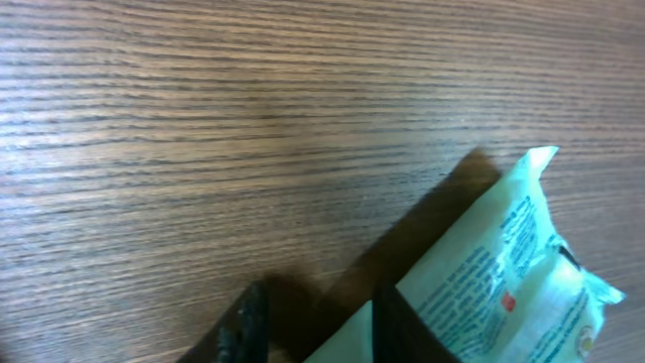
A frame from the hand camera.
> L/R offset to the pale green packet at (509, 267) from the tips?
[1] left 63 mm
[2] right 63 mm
[2]
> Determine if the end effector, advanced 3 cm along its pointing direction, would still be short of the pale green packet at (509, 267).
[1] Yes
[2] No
[2]
